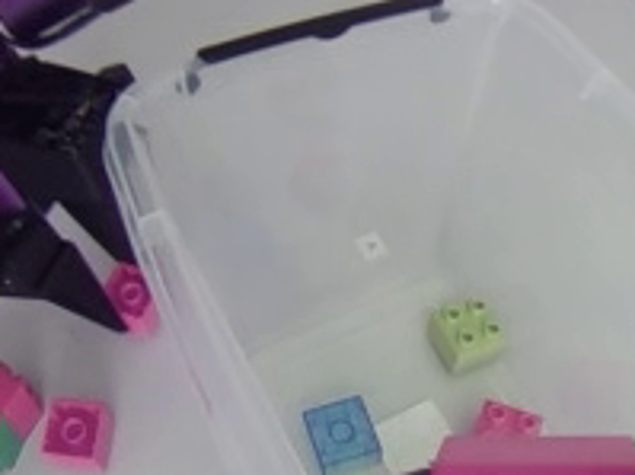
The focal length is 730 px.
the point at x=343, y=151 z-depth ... 32.9 cm
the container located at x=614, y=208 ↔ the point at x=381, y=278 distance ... 16.3 cm
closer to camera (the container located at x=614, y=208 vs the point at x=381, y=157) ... the container located at x=614, y=208
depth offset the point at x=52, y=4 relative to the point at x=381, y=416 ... -10.1 cm
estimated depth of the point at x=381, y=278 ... 41.1 cm
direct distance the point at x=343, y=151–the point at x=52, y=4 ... 14.6 cm
